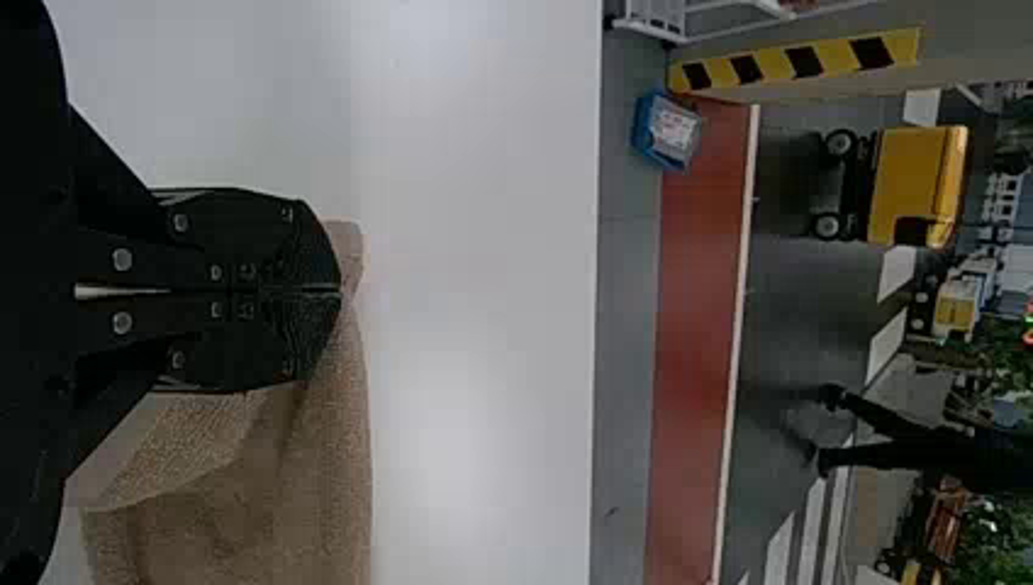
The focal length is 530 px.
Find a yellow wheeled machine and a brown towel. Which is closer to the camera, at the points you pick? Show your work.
Yellow wheeled machine: at (905, 164), depth ≈ 320.7 cm
Brown towel: at (230, 505), depth ≈ 31.8 cm
Depths: 31.8 < 320.7
Closer: brown towel
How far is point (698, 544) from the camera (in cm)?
297.9
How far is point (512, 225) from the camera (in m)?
0.46
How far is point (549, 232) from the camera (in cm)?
49.3
